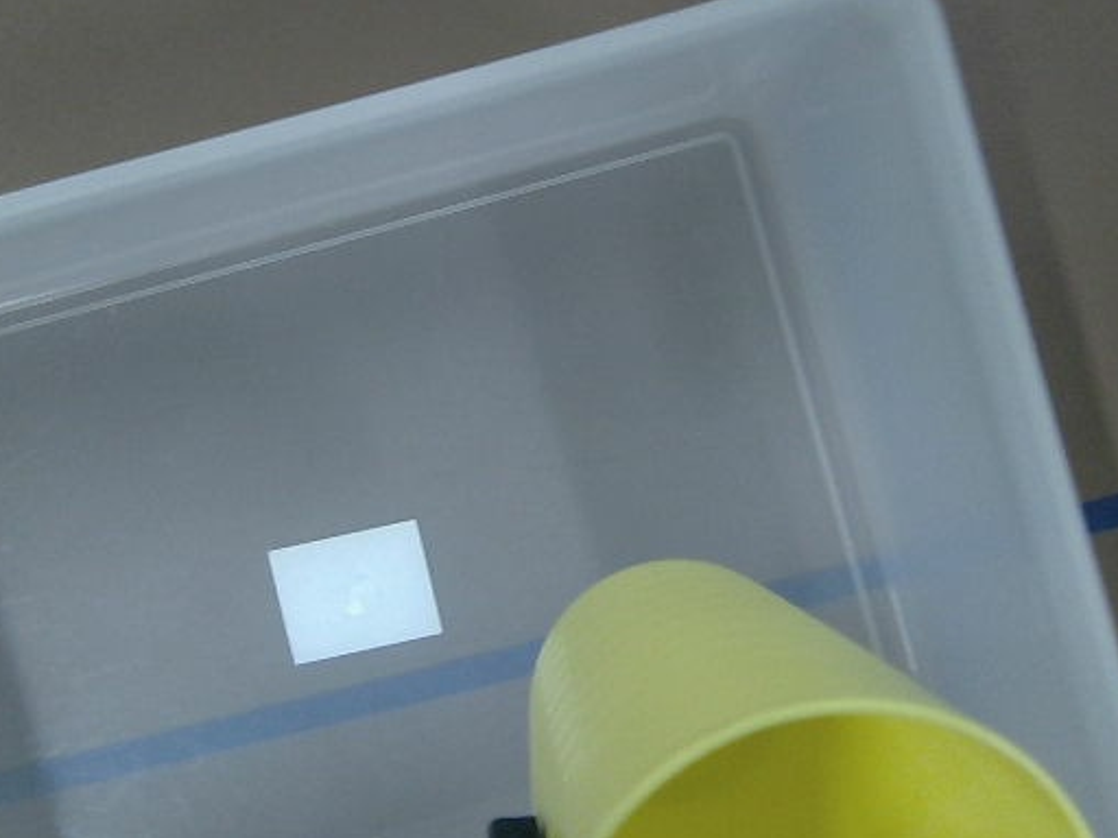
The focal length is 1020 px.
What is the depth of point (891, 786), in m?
0.193
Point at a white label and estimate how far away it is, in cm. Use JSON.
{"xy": [350, 594], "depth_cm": 30.3}
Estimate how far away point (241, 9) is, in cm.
30.0
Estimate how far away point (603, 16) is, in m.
0.301
